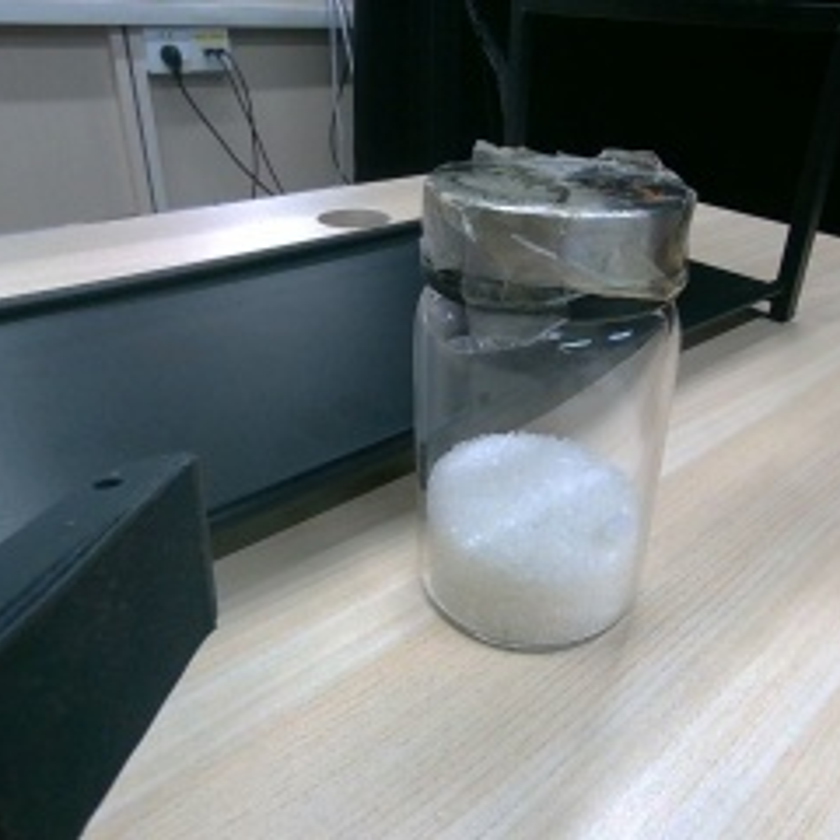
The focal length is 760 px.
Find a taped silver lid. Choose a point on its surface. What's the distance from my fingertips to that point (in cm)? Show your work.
Where the fingertips would meet: at (572, 471), depth: about 11.4 cm
Taped silver lid: at (551, 225), depth: about 13.9 cm
Forward = object depth - fingertip depth = 13.9 - 11.4 = 2.5 cm
Right of the fingertips: about -0.2 cm
Down from the fingertips: about -4.3 cm
Distance = sqrt(forward^2 + right^2 + down^2) = sqrt(2.5^2 + (-0.2)^2 + (-4.3)^2) = 5.0 cm
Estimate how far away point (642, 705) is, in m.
0.17
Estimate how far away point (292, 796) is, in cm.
14.7
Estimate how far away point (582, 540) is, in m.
0.17
